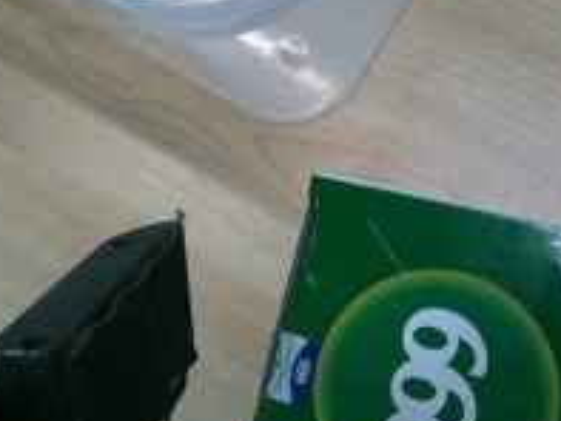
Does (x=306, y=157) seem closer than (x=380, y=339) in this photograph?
No

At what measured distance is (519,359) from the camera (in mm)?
129

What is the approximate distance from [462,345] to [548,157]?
0.104 m

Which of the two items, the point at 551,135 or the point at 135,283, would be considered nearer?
the point at 135,283

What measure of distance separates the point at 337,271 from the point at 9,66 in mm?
181

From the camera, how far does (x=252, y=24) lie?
0.779 feet

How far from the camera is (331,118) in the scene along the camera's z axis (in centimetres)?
22.6

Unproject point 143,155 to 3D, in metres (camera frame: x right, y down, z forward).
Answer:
(-0.049, -0.021, 0.241)

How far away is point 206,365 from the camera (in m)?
0.224

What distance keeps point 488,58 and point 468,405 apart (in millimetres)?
135

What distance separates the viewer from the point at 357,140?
223 millimetres

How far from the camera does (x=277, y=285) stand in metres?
0.222

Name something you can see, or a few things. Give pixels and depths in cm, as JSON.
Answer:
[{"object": "green box", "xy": [431, 391], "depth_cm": 13.2}]

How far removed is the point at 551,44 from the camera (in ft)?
0.692

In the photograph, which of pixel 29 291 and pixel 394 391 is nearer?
pixel 394 391

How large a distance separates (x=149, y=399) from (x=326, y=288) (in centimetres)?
6.2

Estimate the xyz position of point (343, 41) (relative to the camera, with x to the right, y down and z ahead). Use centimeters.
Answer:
(2.4, -6.3, 22.8)

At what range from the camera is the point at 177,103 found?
24.1cm
